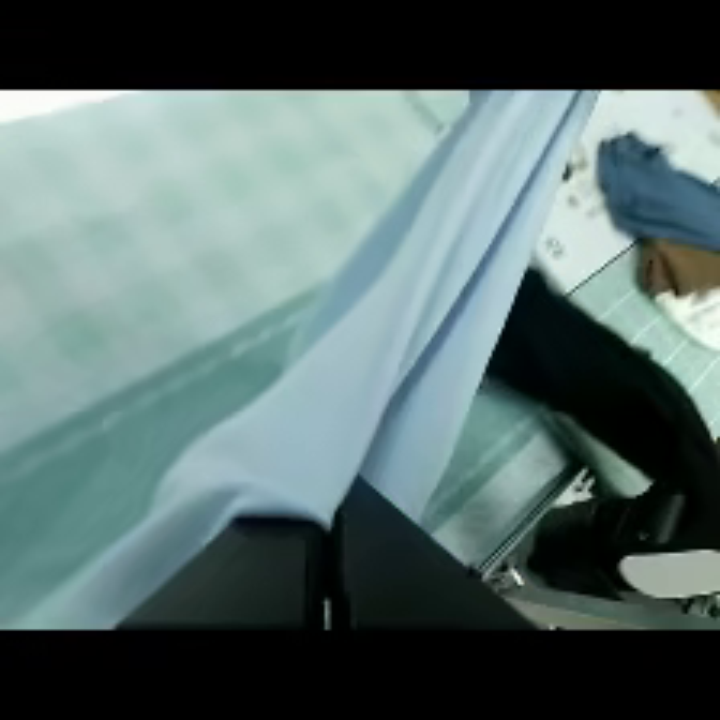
From the surface at (36,538) to the surface at (98,265) it is 23.2 centimetres.
Ranking the surface at (409,117) and the surface at (59,551) by depth, the farther comes out as the surface at (409,117).
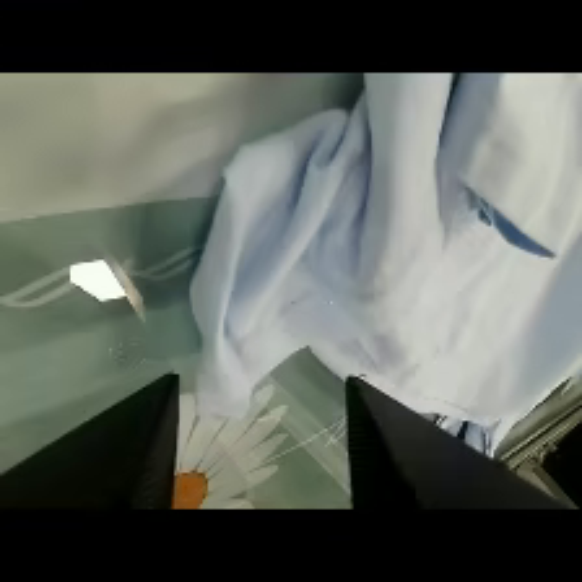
From the surface at (40,406) to the surface at (248,211) it is 7.9 centimetres.
Ranking the surface at (22,120) and the surface at (40,406) by depth, the farther comes out as the surface at (40,406).
